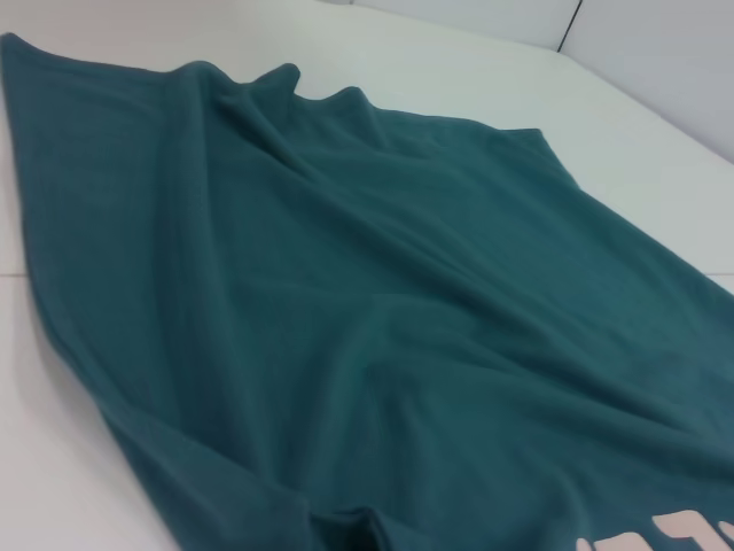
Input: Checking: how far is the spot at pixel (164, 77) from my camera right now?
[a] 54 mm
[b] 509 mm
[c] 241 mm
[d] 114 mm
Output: [b] 509 mm
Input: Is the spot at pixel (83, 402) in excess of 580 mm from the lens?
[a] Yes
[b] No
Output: [b] No
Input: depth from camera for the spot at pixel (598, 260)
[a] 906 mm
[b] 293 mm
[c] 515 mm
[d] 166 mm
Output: [c] 515 mm
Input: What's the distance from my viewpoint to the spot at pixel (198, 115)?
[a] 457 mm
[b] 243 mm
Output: [a] 457 mm
